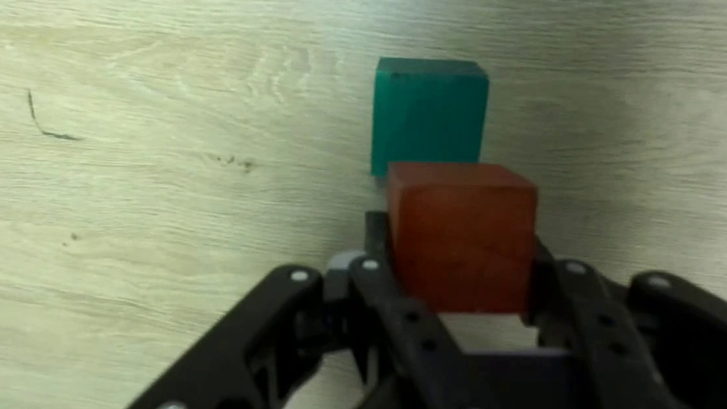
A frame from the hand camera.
| est. distance the spot at (x=514, y=17) to the spot at (x=88, y=363) (millimetres) | 367 |
| further back: the spot at (x=198, y=363) or the spot at (x=514, y=17) | spot at (x=514, y=17) |
| the spot at (x=88, y=363) depth from viewpoint (millimetres) | 350 |
| 3D dist the spot at (x=440, y=61) to the spot at (x=561, y=17) (millimetres) | 62 |
